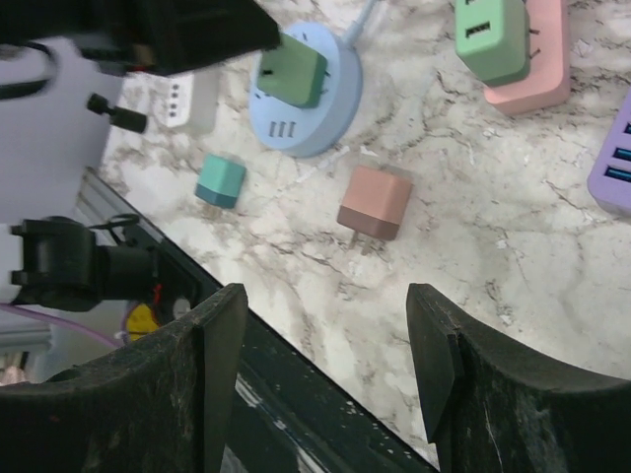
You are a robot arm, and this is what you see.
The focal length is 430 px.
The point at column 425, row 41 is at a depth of 30.9 centimetres.
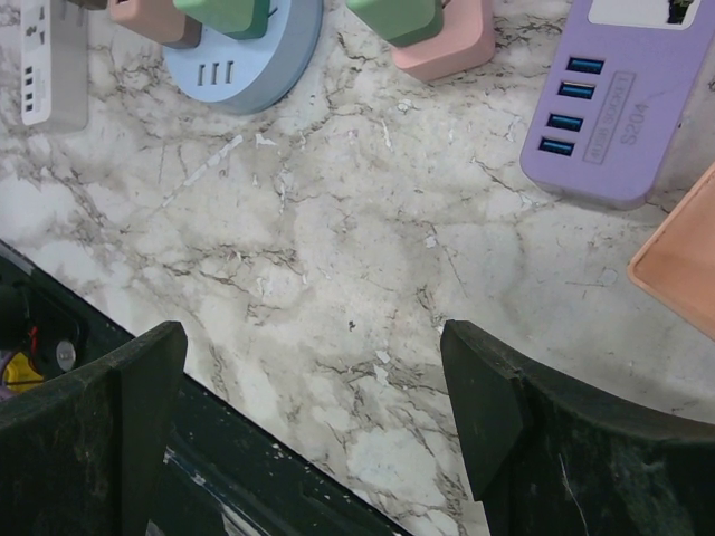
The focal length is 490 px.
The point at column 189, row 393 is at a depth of 34.8 centimetres.
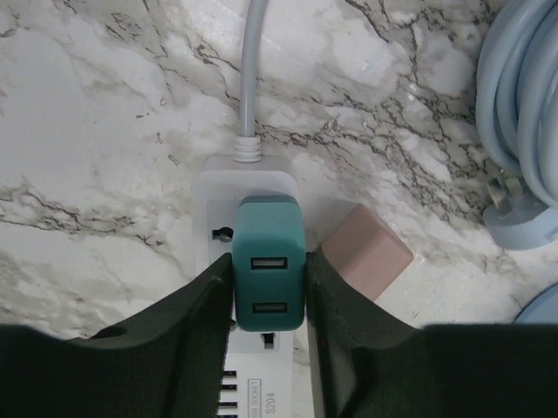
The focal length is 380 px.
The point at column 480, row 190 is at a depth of 20.2 centimetres.
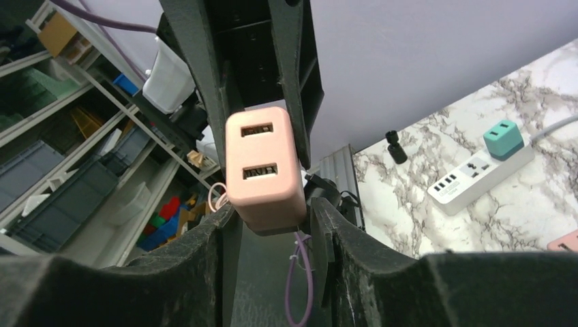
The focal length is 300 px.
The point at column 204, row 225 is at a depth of 10.2 centimetres.
